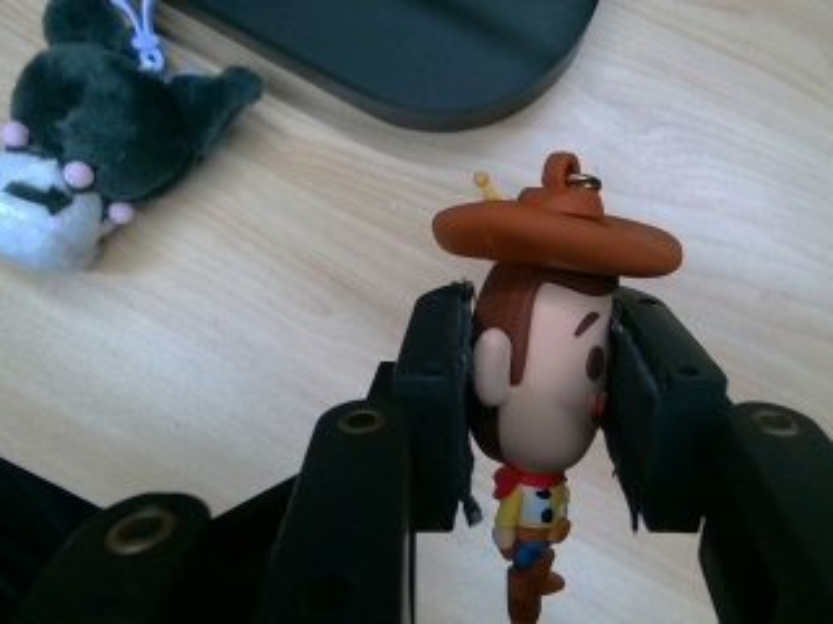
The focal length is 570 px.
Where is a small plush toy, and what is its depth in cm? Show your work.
Pixel: (110, 128)
Edges: (9, 259), (157, 45)
Apparent span = sqrt((157 - 9)**2 + (259 - 45)**2) = 260 px
True span ~ 11.1 cm
Distance = focal length * true span / apparent span = 570 * 11.1 / 260 = 24.3 cm
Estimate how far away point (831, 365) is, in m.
0.279
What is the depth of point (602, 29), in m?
0.278
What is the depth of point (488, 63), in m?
0.275
